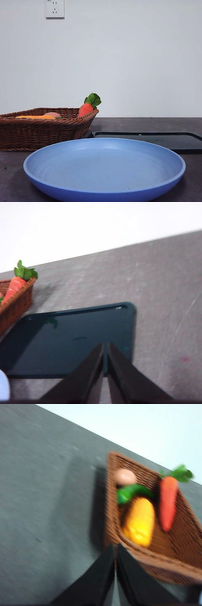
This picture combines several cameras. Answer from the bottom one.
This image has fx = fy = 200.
Operator: How far is it, along the gripper's heading, from the fingertips to the brown wicker basket near (x=190, y=549)?
Robot: about 19.0 centimeters
Operator: Which one, up or down in the camera frame, makes the tool point straight at the brown wicker basket near (x=190, y=549)?
Robot: down
Operator: How much distance separates the camera from the red-orange carrot near (x=168, y=502)?
Robot: about 42.5 centimeters
